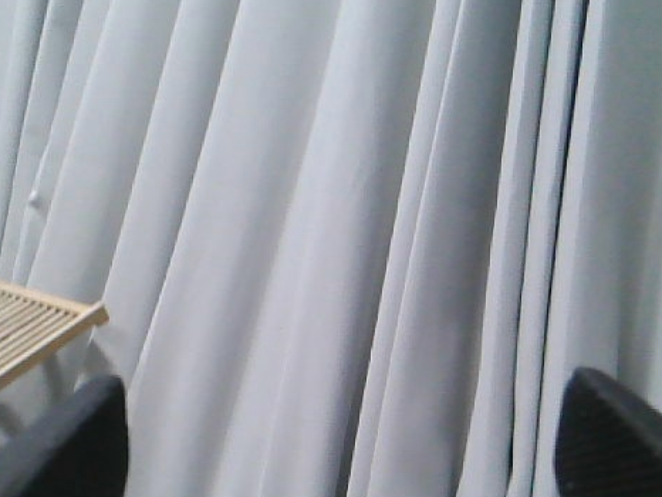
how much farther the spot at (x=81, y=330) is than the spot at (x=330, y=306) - 0.147 meters
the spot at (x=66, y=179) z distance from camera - 1.101 meters
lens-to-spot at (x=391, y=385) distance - 0.660 meters
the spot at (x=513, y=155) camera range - 0.632 meters
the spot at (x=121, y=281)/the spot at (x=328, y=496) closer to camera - the spot at (x=328, y=496)
